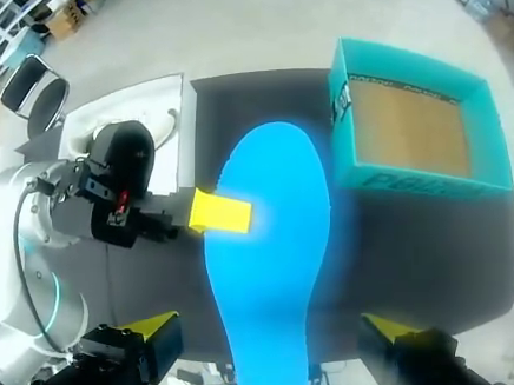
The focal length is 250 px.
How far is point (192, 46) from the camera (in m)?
1.341
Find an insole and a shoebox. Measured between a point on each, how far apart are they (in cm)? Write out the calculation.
Insole: at (270, 261), depth ≈ 17.0 cm
Shoebox: at (416, 119), depth ≈ 50.8 cm
Offset across the image ≈ 46.6 cm
Depth offset = 50.8 − 17.0 = 33.8 cm
Total distance = √(offset across the image² + depth offset²) = √(46.6² + 33.8²) = 57.6 cm
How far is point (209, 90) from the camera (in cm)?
54.0
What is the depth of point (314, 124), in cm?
52.8
